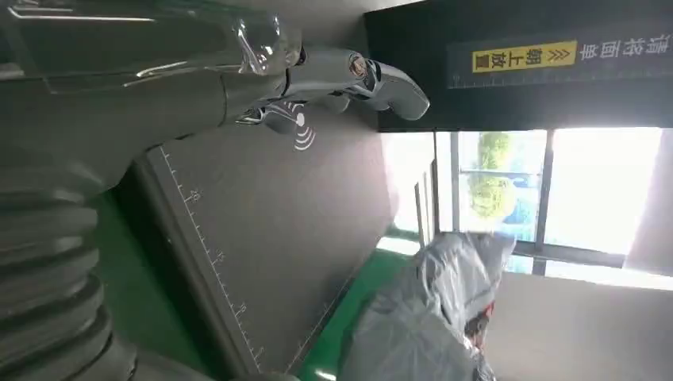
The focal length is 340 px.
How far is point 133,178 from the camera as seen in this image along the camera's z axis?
0.576 ft

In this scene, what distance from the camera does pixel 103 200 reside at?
18.3 centimetres

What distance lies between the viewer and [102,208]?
0.183 meters
